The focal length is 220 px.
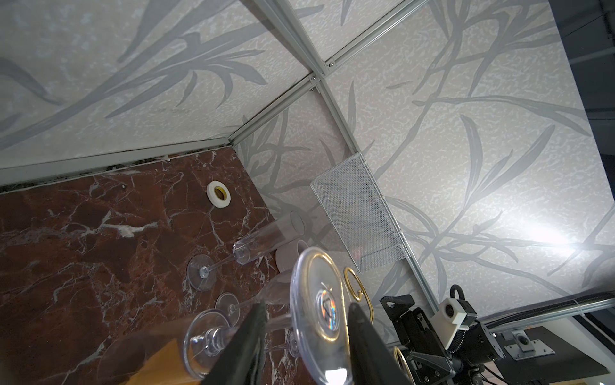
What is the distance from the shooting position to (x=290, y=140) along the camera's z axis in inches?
31.00

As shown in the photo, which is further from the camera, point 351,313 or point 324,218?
point 324,218

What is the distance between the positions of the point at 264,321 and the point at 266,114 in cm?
73.1

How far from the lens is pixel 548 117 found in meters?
0.608

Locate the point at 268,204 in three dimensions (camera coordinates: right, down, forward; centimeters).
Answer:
(-15.3, 5.0, 87.9)

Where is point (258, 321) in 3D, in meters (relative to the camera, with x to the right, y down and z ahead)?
(-0.018, 0.046, 0.082)

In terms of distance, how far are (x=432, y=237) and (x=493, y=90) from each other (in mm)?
461

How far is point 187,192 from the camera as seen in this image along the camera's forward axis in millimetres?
509

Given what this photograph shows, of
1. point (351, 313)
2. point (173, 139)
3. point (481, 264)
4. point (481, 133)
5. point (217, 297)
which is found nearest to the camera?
point (351, 313)

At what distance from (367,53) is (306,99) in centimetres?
22.8

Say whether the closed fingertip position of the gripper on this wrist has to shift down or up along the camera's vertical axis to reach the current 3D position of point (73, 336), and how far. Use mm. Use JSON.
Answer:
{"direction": "down", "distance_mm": 117}

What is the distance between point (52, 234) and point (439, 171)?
0.893 m

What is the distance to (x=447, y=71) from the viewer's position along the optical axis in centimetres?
63.1

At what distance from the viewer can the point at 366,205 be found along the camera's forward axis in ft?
2.507

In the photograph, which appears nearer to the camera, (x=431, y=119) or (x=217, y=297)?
(x=217, y=297)

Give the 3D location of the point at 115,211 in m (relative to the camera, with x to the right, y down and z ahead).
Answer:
(-0.322, 0.032, 0.362)

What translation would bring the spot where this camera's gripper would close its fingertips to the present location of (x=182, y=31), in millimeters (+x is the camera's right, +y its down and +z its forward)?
(-157, -239, 176)

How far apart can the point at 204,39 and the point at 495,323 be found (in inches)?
45.46

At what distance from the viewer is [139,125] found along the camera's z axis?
40.0cm

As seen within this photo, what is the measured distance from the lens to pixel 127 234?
365 mm

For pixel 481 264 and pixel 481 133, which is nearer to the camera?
pixel 481 133

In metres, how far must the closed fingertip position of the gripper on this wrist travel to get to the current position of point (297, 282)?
0.027

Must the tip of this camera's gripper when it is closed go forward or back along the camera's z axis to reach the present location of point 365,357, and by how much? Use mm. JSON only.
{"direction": "back", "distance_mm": 29}

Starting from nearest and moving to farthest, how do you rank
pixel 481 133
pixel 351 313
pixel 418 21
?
pixel 351 313
pixel 418 21
pixel 481 133

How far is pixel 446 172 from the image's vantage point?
0.704m

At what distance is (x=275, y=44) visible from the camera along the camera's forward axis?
429 mm

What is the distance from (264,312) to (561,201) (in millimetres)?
976
